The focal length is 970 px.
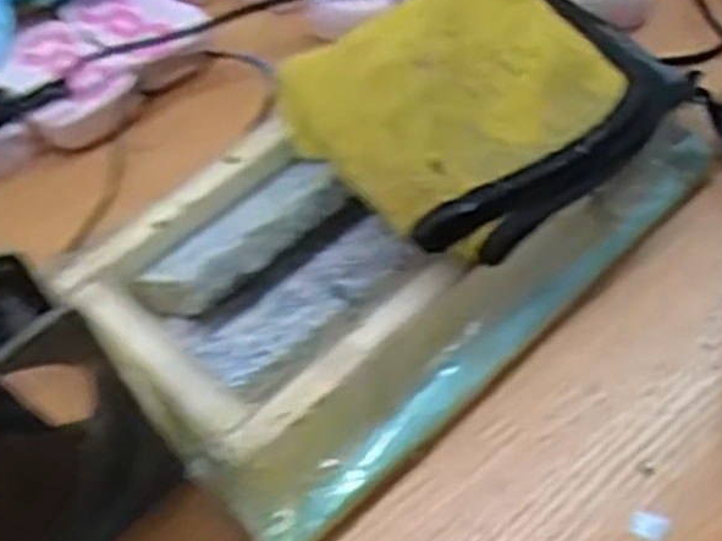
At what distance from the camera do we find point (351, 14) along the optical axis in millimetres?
546

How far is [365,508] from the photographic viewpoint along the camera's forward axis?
0.365 metres

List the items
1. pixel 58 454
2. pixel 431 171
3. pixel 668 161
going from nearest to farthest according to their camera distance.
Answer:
pixel 58 454
pixel 431 171
pixel 668 161

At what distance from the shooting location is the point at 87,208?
1.677 feet

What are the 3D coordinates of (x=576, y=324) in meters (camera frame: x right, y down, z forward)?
(0.093, 0.023, 0.414)

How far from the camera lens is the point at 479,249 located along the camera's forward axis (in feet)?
1.238

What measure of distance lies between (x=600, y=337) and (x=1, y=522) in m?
0.242

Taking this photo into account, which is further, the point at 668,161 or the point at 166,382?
the point at 668,161

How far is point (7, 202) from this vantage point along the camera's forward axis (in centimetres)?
51.5

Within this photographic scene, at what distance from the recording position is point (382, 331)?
370mm

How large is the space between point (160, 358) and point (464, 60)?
18.1cm

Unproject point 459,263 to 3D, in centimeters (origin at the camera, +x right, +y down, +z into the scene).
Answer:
(3.9, -0.3, 38.3)

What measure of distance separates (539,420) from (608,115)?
0.129 meters

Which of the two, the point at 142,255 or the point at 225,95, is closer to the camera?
the point at 142,255

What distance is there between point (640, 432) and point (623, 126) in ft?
0.410

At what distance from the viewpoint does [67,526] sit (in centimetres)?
36.2

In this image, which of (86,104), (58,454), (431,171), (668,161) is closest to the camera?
(58,454)

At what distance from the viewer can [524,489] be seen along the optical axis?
0.361 meters

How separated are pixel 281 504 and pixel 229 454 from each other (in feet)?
0.088

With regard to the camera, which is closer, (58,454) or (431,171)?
(58,454)

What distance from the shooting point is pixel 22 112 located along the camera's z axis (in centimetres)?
52.1

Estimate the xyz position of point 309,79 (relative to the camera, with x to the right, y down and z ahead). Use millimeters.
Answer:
(-21, -80, 420)

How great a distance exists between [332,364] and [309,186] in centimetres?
9.2
